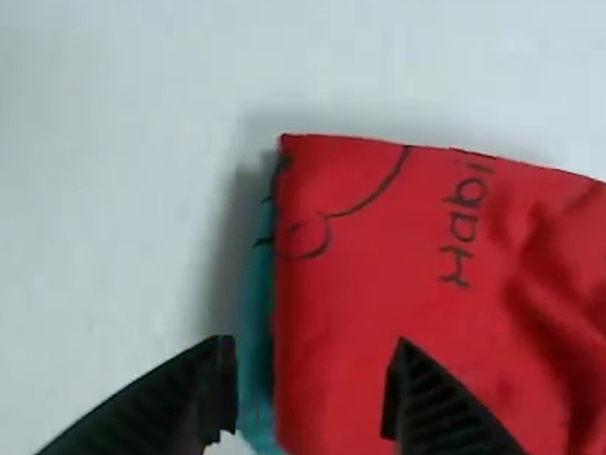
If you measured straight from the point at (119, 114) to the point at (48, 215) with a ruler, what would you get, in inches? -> 2.1 inches
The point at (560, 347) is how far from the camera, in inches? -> 10.5 inches
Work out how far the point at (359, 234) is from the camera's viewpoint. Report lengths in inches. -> 10.2 inches
